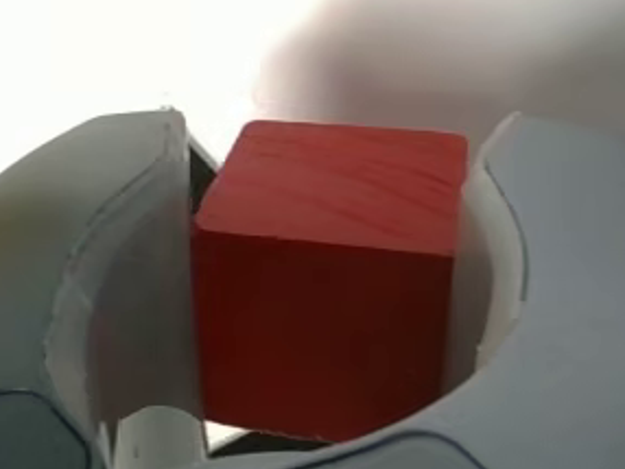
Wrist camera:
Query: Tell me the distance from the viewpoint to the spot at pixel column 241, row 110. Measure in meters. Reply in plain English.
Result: Looking through the camera, the spot at pixel column 241, row 110 is about 0.199 m away.
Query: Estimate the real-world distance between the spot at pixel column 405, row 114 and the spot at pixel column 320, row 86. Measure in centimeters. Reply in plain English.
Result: The vector from the spot at pixel column 405, row 114 to the spot at pixel column 320, row 86 has a length of 2.0 cm.
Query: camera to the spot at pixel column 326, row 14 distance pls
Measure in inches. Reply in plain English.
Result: Measured from the camera, the spot at pixel column 326, row 14 is 7.3 in away.
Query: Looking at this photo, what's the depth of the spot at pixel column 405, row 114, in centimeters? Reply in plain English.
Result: Relative to the camera, the spot at pixel column 405, row 114 sits at a depth of 19.4 cm.
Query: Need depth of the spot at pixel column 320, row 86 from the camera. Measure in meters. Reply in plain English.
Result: The camera sees the spot at pixel column 320, row 86 at a depth of 0.193 m.
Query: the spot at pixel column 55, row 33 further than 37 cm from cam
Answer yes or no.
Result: No
